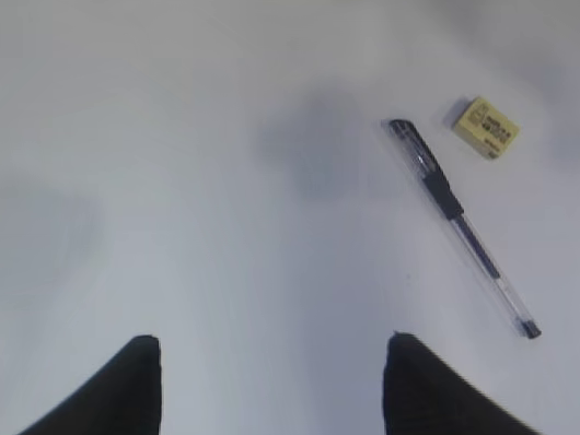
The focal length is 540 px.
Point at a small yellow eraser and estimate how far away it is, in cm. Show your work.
Position in the image: (487, 130)
Edges: (465, 112), (507, 146)
Apparent span = sqrt((507 - 465)**2 + (146 - 112)**2) = 54 px
Actual span ~ 3.1 cm
Depth = focal length * actual span / apparent span = 540 * 3.1 / 54 = 31.0 cm
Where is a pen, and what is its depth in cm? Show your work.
Position in the image: (424, 162)
Edges: (396, 119), (533, 338)
Apparent span = sqrt((533 - 396)**2 + (338 - 119)**2) = 258 px
Actual span ~ 15.1 cm
Depth = focal length * actual span / apparent span = 540 * 15.1 / 258 = 31.6 cm
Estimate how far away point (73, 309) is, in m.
0.303
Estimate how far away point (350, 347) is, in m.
0.313
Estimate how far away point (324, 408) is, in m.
0.308
